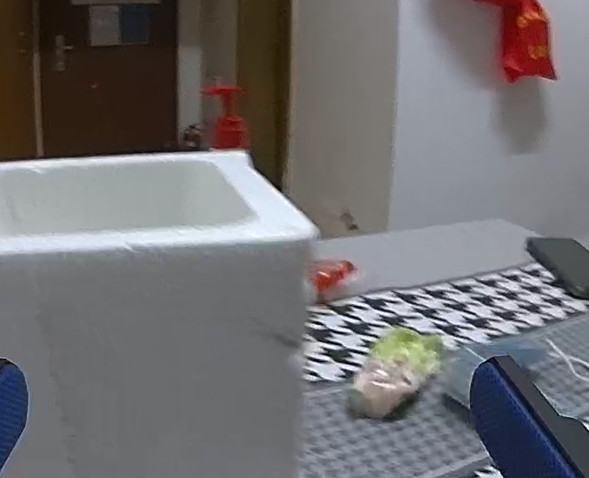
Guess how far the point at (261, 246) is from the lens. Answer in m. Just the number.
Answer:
0.194
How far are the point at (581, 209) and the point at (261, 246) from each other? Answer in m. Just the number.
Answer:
2.107
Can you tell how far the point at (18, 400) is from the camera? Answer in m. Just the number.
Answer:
0.100
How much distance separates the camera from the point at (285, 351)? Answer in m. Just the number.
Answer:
0.213
